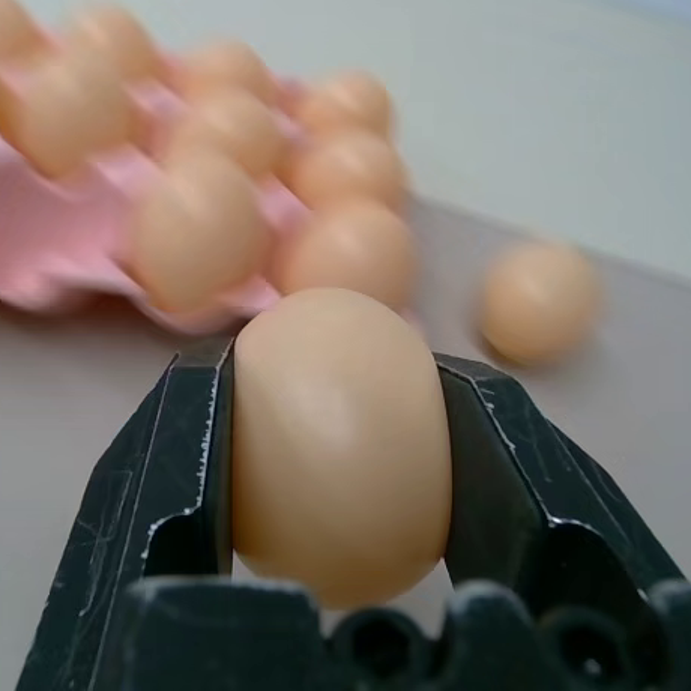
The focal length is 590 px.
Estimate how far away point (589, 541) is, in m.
0.061
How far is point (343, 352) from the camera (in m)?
0.080
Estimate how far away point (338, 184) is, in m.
0.197
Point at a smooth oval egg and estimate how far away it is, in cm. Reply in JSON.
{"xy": [341, 436], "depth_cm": 7.4}
